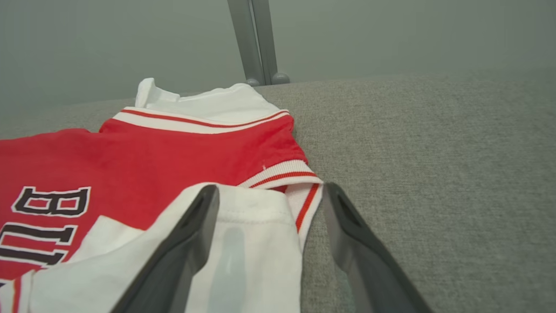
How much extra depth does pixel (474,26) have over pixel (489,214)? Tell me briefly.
Pixel (474,26) is more remote from the camera than pixel (489,214) by 0.321 m.

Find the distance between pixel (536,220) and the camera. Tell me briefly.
From where the picture was taken, pixel (536,220) is about 0.125 m away.

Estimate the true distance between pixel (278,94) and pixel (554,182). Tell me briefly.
From pixel (278,94) to pixel (554,182) it is 0.194 m.

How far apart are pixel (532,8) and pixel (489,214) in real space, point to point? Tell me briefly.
The estimated distance from pixel (489,214) to pixel (532,8) is 0.483 m.

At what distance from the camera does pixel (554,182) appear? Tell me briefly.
The depth of pixel (554,182) is 0.141 m.

